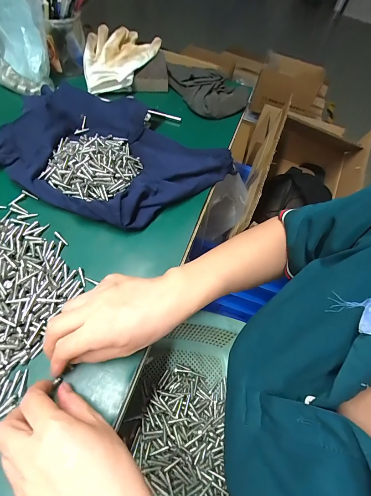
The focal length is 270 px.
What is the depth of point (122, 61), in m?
0.504
